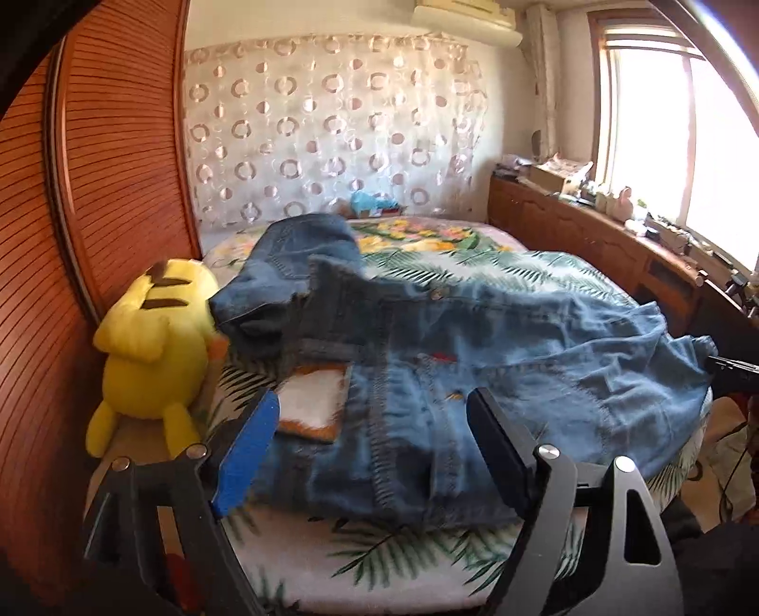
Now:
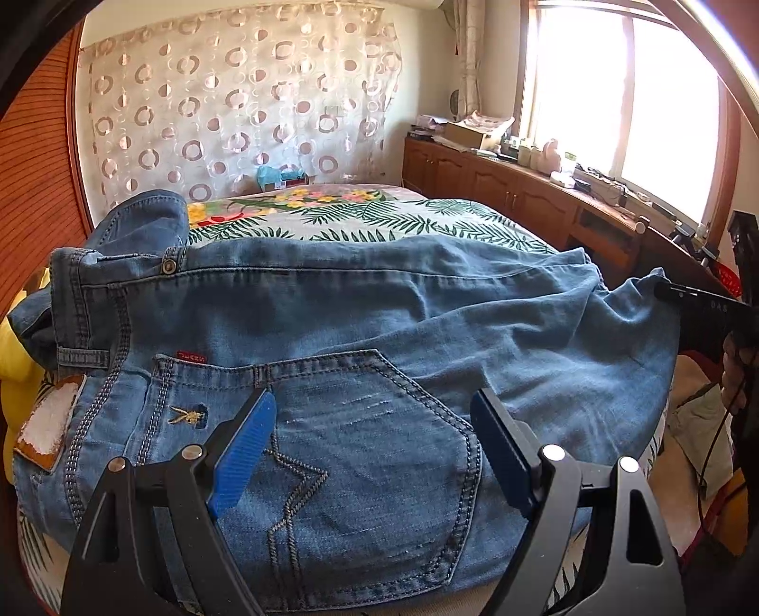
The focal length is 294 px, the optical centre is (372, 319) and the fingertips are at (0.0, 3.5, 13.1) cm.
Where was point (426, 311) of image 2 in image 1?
[567, 342]
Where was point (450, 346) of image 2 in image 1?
[586, 363]
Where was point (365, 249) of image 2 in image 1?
[538, 299]
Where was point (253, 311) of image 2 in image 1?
[476, 331]
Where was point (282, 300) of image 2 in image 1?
[495, 326]
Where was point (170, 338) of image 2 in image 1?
[419, 342]
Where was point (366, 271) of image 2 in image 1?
[539, 313]
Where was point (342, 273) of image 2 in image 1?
[528, 313]
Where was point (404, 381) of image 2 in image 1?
[570, 379]
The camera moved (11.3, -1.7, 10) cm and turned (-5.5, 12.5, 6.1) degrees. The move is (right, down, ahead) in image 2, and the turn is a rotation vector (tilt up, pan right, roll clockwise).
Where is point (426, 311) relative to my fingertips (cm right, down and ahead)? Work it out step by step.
Match in image 1: (567, 342)
Lens distortion: too large to triangulate
Depth by eye ≈ 20.8 cm
Right of the camera = (x - centre x) × depth / focal length = (426 - 372) × 20.8 / 294 = 3.8 cm
Down from the camera = (y - centre y) × depth / focal length = (311 - 319) × 20.8 / 294 = -0.6 cm
From the fingertips = (right, down, depth) - fingertips = (3.8, -0.6, 20.8) - (0.0, 3.5, 13.1) = (3.8, -4.1, 7.7) cm
Would the fingertips close on that exact spot? no
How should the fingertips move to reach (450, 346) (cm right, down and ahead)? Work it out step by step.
Match in image 1: (586, 363)
Lens distortion: too large to triangulate
Depth by eye ≈ 18.1 cm
Right of the camera = (x - centre x) × depth / focal length = (450 - 372) × 18.1 / 294 = 4.8 cm
Down from the camera = (y - centre y) × depth / focal length = (346 - 319) × 18.1 / 294 = 1.7 cm
From the fingertips = (right, down, depth) - fingertips = (4.8, 1.7, 18.1) - (0.0, 3.5, 13.1) = (4.8, -1.8, 5.0) cm
Would the fingertips close on that exact spot? no
